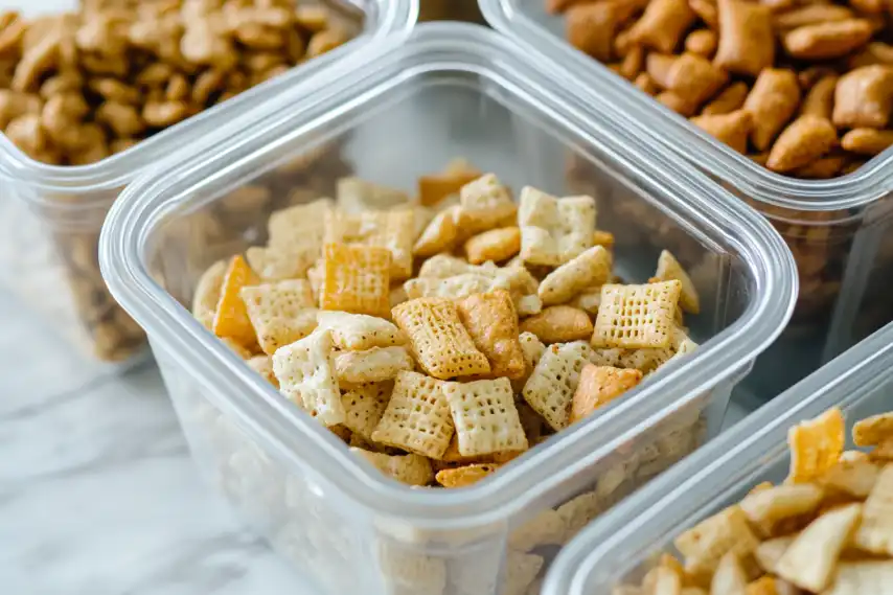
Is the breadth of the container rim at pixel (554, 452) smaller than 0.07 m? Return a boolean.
False

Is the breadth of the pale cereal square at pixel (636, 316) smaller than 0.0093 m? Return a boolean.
False

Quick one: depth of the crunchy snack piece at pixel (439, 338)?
The camera is 40.9 cm from the crunchy snack piece at pixel (439, 338).

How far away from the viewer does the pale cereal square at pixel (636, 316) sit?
About 42.0 cm.

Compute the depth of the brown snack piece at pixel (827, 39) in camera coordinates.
Roughly 46.6 cm.

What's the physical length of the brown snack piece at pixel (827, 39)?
2.5 cm end to end.

